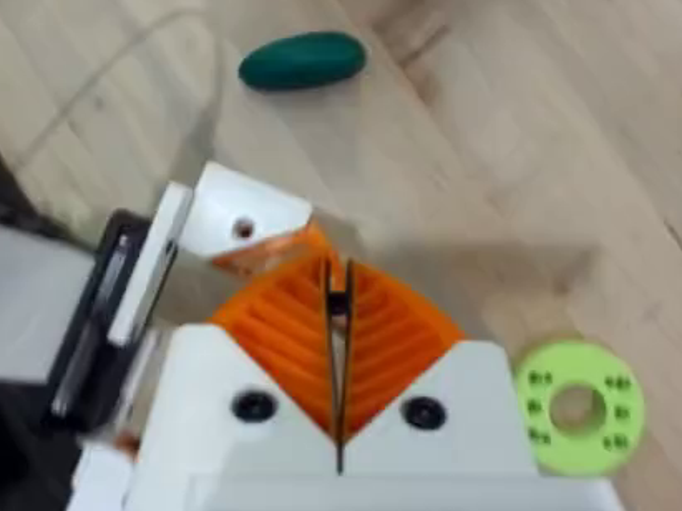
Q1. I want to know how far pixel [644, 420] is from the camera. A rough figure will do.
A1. Seen from the camera, pixel [644, 420] lies at a depth of 0.44 m.

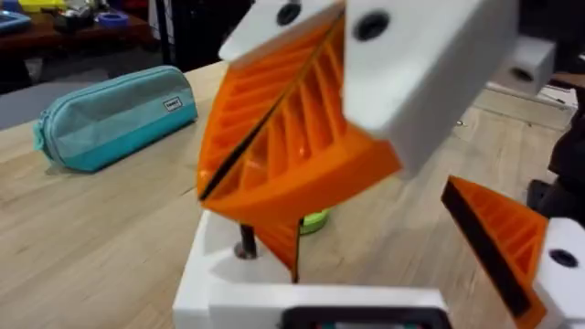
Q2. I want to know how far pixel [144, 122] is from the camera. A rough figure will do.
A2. Seen from the camera, pixel [144, 122] lies at a depth of 0.50 m.

